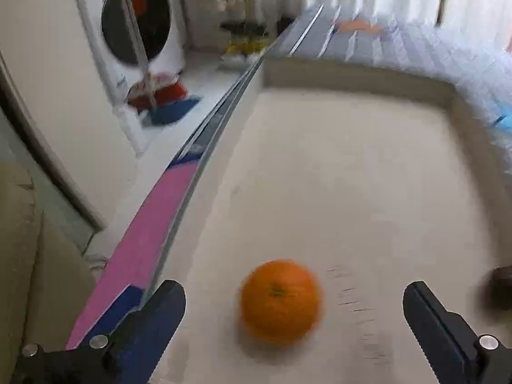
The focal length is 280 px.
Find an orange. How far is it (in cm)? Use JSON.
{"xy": [280, 300], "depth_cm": 10.6}
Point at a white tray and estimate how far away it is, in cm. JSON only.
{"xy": [359, 89], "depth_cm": 25.8}
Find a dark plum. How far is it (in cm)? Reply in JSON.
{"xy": [504, 286], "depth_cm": 12.3}
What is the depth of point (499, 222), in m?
0.160
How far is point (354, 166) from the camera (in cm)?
20.0
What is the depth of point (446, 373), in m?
0.067
